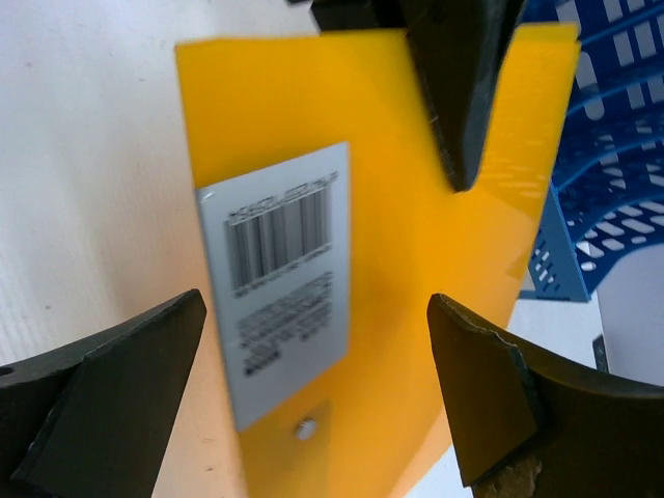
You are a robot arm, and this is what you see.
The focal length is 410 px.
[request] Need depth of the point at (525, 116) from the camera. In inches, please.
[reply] about 7.0in
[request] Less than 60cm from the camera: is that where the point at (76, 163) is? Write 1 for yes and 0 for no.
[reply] 1
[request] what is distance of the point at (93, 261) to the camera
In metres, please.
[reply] about 0.267m
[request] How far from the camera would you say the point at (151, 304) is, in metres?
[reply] about 0.285m
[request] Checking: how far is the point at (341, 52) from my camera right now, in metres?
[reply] about 0.102m
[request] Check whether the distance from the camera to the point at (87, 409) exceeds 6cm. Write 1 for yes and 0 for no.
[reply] 1
